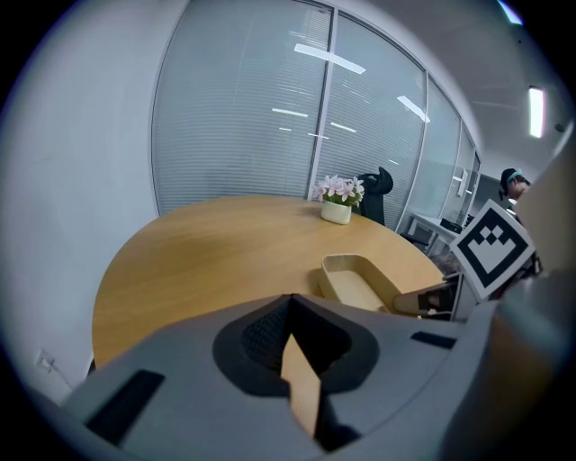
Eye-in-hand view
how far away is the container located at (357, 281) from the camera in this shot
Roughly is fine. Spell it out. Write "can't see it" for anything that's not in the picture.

two hundred thirty-nine millimetres

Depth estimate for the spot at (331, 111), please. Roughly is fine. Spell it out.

six hundred fifty-eight millimetres

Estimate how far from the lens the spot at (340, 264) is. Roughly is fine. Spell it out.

two hundred fifty-eight millimetres

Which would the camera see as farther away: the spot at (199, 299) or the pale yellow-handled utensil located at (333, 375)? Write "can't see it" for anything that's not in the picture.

can't see it

